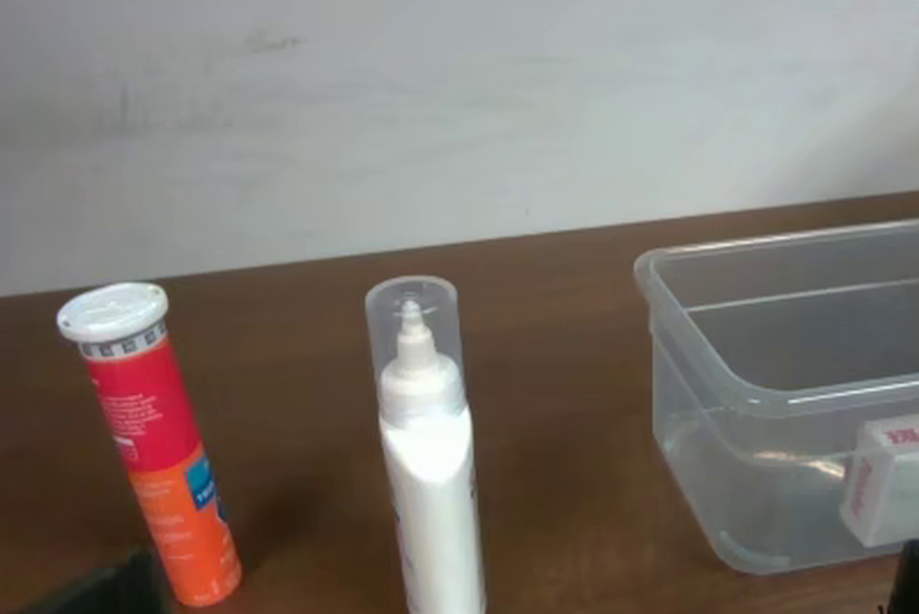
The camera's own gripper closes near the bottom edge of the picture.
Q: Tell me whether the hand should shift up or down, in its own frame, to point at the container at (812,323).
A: Down.
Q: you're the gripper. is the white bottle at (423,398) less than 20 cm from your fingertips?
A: Yes.
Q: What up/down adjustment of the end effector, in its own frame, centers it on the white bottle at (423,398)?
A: Down by 5.6 cm.
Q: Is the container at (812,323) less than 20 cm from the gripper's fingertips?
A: No.
